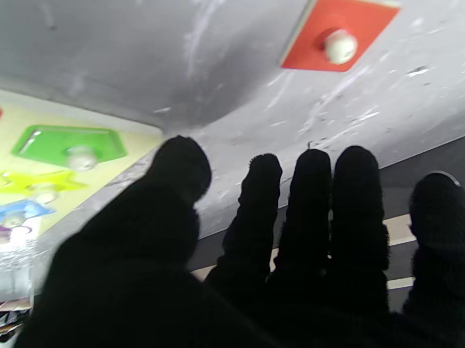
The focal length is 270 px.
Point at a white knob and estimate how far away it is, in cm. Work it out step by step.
Pixel: (339, 43)
Edges: (334, 32), (348, 60)
Span in the image = sqrt((348 - 334)**2 + (60 - 32)**2) = 31 px
Physical span ~ 1.4 cm
Depth = focal length * physical span / span in the image = 270 * 1.4 / 31 = 12.2 cm
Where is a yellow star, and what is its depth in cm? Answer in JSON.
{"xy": [21, 181], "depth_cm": 16.1}
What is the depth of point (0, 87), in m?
0.101
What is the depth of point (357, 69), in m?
0.155
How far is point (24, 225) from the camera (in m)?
0.227
